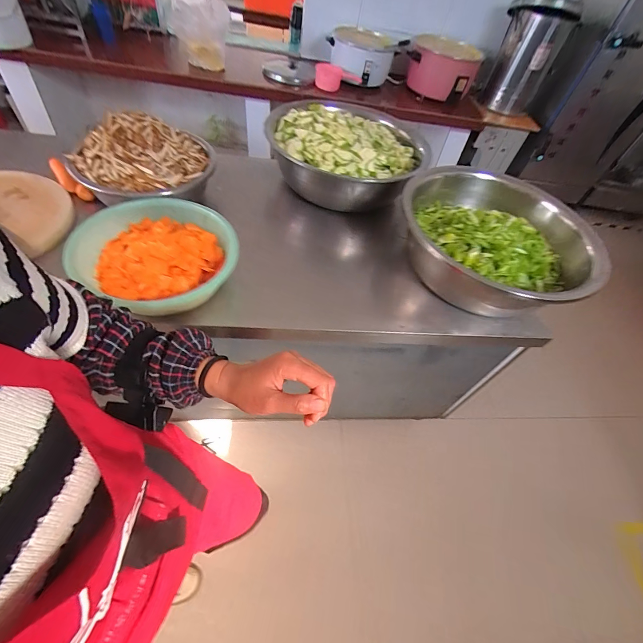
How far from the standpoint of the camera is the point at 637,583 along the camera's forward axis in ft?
4.451

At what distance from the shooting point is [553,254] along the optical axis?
930 mm

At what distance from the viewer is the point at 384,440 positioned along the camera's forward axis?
153.5 centimetres

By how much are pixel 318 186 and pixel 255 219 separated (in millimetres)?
302

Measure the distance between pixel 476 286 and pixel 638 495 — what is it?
5.183 feet

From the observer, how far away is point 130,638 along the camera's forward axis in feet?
1.093

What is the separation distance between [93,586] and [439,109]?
9.272 feet

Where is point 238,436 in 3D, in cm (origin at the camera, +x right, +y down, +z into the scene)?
(-36.7, 50.5, 145.4)

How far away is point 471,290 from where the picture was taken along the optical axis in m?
0.894

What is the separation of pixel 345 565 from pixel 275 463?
0.472m

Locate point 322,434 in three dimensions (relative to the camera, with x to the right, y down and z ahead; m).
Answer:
(0.003, 0.518, 1.514)

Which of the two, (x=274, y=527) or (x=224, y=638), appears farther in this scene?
(x=274, y=527)

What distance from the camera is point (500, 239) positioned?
0.893m

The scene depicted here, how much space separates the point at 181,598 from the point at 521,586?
1.275 meters

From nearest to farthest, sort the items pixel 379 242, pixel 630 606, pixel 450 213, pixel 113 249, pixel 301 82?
pixel 113 249 → pixel 450 213 → pixel 379 242 → pixel 630 606 → pixel 301 82

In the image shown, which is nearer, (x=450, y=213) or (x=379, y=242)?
(x=450, y=213)

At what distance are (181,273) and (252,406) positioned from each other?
52.9 cm

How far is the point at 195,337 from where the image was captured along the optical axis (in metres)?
0.388

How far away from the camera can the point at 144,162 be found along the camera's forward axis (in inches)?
35.21

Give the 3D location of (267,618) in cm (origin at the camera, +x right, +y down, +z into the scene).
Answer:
(-19.0, 103.8, 115.3)

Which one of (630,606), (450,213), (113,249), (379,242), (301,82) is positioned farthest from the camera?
(301,82)

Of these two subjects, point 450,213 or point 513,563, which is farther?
point 513,563

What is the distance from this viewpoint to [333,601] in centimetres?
121.0
